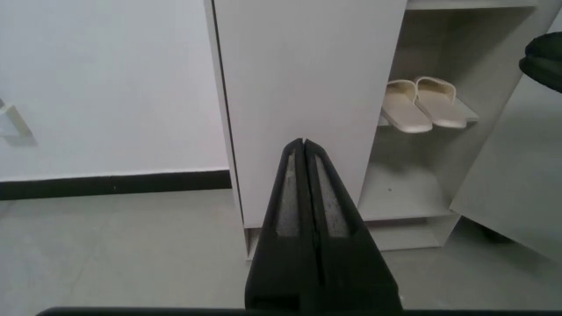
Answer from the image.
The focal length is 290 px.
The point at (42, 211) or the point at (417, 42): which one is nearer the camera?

the point at (417, 42)

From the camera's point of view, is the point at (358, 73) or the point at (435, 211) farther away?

the point at (435, 211)

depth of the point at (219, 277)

633 mm

